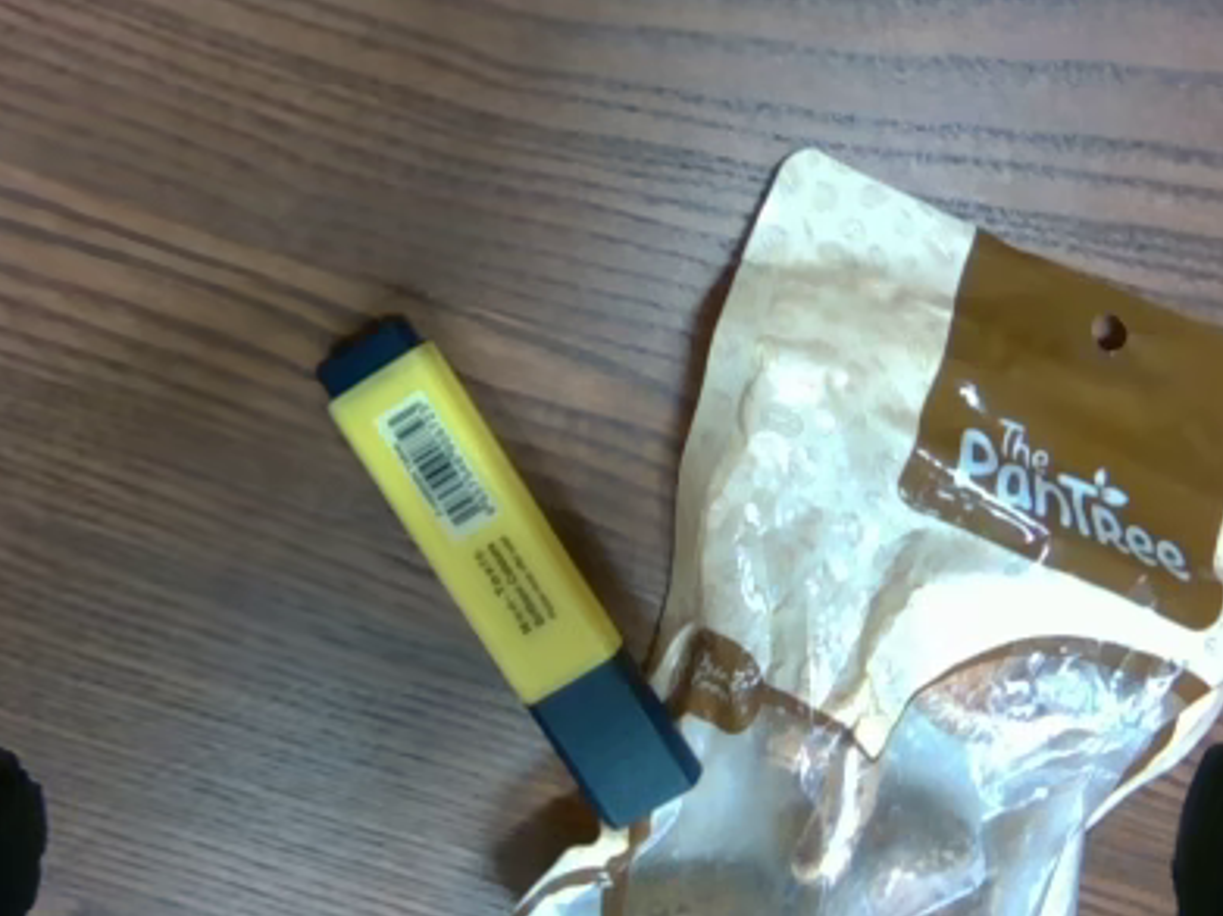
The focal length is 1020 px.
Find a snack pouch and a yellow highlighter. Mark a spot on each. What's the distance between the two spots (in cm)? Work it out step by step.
Snack pouch: pixel (1040, 511), depth ≈ 19.6 cm
Yellow highlighter: pixel (401, 404), depth ≈ 20.3 cm
Difference in the image plane ≈ 12.6 cm
Depth difference = 20.3 − 19.6 = 0.7 cm
Straight-line distance = √(difference in the image plane² + depth difference²) = √(12.6² + 0.7²) = 12.6 cm
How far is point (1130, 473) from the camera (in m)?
0.202
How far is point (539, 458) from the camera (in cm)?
22.1
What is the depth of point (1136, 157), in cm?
21.1
